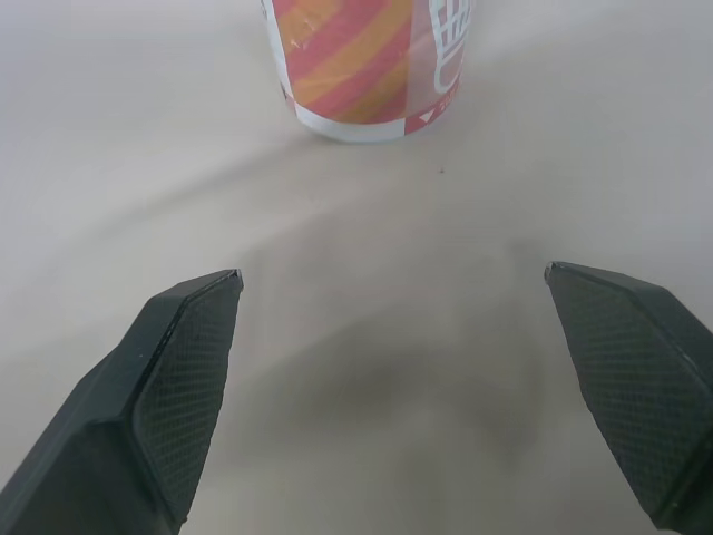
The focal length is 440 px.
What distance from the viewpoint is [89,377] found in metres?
0.06

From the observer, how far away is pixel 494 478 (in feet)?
0.32

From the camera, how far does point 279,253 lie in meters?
0.14

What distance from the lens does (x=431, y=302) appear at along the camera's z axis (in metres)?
0.12

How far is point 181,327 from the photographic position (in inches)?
2.73

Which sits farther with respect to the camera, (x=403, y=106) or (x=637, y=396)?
(x=403, y=106)

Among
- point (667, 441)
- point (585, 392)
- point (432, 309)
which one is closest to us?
point (667, 441)

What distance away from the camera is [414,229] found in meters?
0.14

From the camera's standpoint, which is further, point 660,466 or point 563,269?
point 563,269

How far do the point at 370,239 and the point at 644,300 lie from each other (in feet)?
0.26

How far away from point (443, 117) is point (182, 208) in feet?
0.32

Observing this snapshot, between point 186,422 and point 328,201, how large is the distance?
3.51 inches

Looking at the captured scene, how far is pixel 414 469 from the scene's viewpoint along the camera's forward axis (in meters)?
0.10

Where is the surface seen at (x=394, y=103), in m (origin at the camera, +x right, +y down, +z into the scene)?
(0.011, -0.050, 0.132)

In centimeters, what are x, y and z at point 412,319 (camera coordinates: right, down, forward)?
(1.5, 1.4, 12.2)

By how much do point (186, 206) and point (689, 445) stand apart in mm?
141

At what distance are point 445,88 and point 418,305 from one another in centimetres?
6.9

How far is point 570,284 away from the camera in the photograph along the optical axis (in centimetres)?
9.4

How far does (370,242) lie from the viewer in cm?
13.5

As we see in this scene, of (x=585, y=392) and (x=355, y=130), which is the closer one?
(x=585, y=392)

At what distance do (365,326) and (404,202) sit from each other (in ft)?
0.14

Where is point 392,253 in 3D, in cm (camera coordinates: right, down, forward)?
(1.1, -0.4, 13.3)

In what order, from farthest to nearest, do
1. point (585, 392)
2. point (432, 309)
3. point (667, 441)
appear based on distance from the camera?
point (432, 309) → point (585, 392) → point (667, 441)
